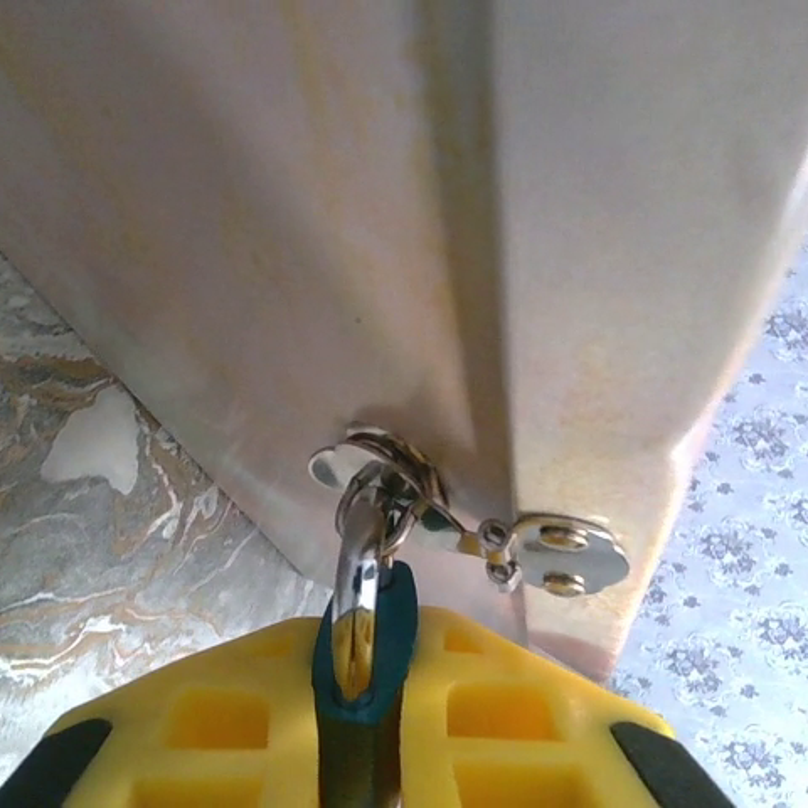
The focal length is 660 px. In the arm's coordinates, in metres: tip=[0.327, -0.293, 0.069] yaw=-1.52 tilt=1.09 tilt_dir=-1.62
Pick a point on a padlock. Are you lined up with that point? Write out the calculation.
Padlock: at (366, 674)
Spot straight below the gripper: (87, 535)
Offset right in the picture ≈ -0.012 m (as if seen from straight overhead; perspective puts the point's pixel right of the landing spot)
Offset up in the picture ≈ 0.015 m (as if seen from straight overhead; perspective puts the point's pixel below the landing spot)
Picture right, in the arm's axes = (cos(yaw), sin(yaw)) = (cos(-1.52), sin(-1.52)) = (0.051, -0.999)
Picture up, in the arm's axes = (-sin(yaw), cos(yaw)) = (0.999, 0.051)
Move = offset right × picture right + offset up × picture up = -0.012 × (0.051, -0.999) + 0.015 × (0.999, 0.051) = (0.014, 0.013) m
Goal = tip + move = (0.327, -0.293) + (0.014, 0.013) = (0.341, -0.280) m
Distance to move = √(0.014² + 0.013²) = 0.019 m
Lined up (within 0.02 m)? 0.019 < 0.02, so yes
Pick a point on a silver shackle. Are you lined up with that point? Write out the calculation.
Silver shackle: at (357, 563)
Spot straight below the gripper: (87, 535)
Offset right in the picture ≈ -0.008 m (as if seen from straight overhead; perspective puts the point's pixel right of the landing spot)
Offset up in the picture ≈ 0.025 m (as if seen from straight overhead; perspective puts the point's pixel below the landing spot)
Picture right, in the arm's axes = (cos(yaw), sin(yaw)) = (cos(-1.52), sin(-1.52)) = (0.051, -0.999)
Picture up, in the arm's axes = (-sin(yaw), cos(yaw)) = (0.999, 0.051)
Move = offset right × picture right + offset up × picture up = -0.008 × (0.051, -0.999) + 0.025 × (0.999, 0.051) = (0.025, 0.009) m
Goal = tip + move = (0.327, -0.293) + (0.025, 0.009) = (0.352, -0.284) m
Distance to move = √(0.025² + 0.009²) = 0.027 m
Lined up (within 0.02 m)? 0.027 ≥ 0.02, so no
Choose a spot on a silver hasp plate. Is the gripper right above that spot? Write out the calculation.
Silver hasp plate: at (563, 552)
Spot straight below the gripper: (87, 535)
Offset right in the picture ≈ 0.001 m
Offset up in the picture ≈ 0.028 m (as if seen from straight overhead; perspective puts the point's pixel below the landing spot)
Picture right, in the arm's axes = (cos(yaw), sin(yaw)) = (cos(-1.52), sin(-1.52)) = (0.051, -0.999)
Picture up, in the arm's axes = (-sin(yaw), cos(yaw)) = (0.999, 0.051)
Move = offset right × picture right + offset up × picture up = 0.001 × (0.051, -0.999) + 0.028 × (0.999, 0.051) = (0.028, 0.000) m
Goal = tip + move = (0.327, -0.293) + (0.028, 0.000) = (0.355, -0.293) m
Distance to move = √(0.028² + 0.000²) = 0.028 m
Lined up (within 0.02 m)? 0.028 ≥ 0.02, so no
